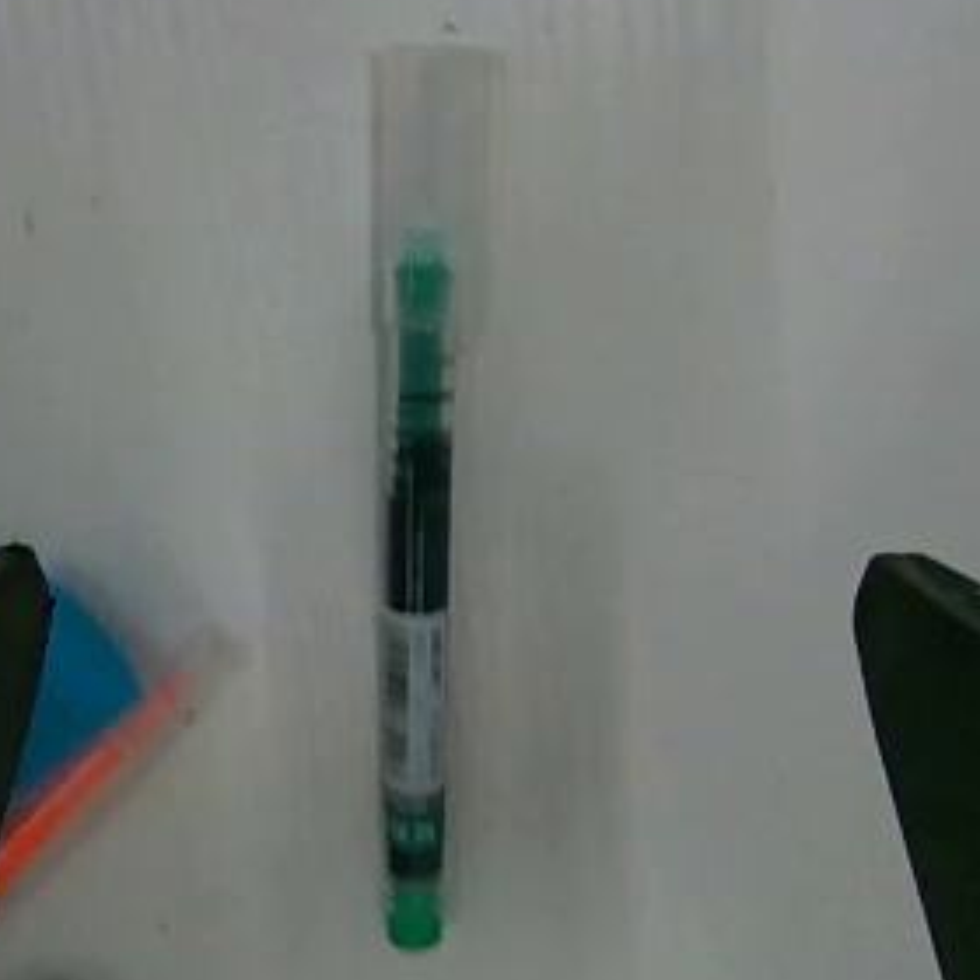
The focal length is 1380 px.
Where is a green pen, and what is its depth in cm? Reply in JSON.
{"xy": [435, 96], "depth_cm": 19.6}
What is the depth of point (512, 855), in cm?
22.6
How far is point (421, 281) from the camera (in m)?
0.199
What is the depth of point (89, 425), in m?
0.201
